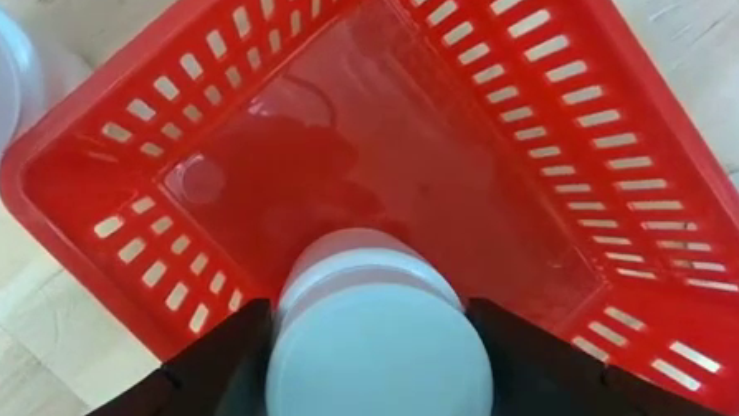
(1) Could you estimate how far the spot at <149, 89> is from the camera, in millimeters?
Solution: around 106mm
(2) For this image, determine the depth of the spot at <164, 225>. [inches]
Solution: around 5.5in
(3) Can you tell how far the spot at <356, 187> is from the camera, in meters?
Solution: around 0.164m
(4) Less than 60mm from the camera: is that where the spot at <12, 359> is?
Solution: no
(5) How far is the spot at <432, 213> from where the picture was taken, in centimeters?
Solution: around 17.0cm
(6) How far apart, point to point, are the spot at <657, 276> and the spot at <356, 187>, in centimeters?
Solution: around 9.2cm
